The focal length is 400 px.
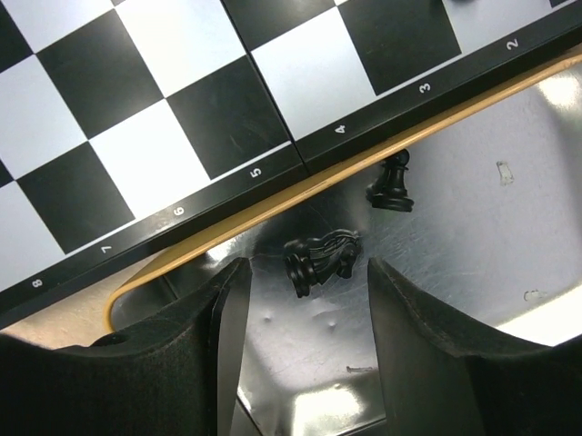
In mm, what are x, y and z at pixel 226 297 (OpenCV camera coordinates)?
(-17, 21, 105)

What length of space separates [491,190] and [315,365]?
104mm

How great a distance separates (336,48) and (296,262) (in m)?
0.077

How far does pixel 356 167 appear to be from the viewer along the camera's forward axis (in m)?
0.105

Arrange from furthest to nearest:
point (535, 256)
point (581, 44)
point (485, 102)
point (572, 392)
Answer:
point (535, 256) > point (581, 44) > point (485, 102) > point (572, 392)

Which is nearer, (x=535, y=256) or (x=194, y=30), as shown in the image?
(x=194, y=30)

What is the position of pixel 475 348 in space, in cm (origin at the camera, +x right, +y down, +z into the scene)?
(3.1, 2.2, 6.3)

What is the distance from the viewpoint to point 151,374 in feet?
0.191

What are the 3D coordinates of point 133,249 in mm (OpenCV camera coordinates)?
(-59, 12, 150)

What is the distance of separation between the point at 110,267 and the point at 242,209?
0.056m

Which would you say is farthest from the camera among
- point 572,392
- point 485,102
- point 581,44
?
point 581,44

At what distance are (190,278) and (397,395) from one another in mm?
100

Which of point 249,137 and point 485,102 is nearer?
point 485,102

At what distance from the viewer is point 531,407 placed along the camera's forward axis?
0.042 metres

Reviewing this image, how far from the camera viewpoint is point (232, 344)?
4.46 inches

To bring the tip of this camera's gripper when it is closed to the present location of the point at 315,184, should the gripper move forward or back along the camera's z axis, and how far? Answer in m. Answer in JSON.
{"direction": "back", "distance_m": 0.039}

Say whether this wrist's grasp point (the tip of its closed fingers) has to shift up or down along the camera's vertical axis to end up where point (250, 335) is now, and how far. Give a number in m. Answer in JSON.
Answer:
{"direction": "down", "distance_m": 0.033}

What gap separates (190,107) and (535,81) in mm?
104

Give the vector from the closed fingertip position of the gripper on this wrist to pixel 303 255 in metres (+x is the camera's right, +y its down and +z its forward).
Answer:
(-0.002, -0.003, 0.006)

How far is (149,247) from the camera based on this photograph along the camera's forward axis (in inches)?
5.90

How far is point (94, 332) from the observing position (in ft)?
0.582

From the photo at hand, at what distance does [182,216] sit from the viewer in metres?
0.146

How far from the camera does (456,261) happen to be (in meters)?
0.158

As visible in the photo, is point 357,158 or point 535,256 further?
point 535,256

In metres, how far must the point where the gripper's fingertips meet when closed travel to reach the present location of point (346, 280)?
0.023

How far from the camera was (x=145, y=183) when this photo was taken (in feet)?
0.473

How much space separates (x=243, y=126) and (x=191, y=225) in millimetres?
41
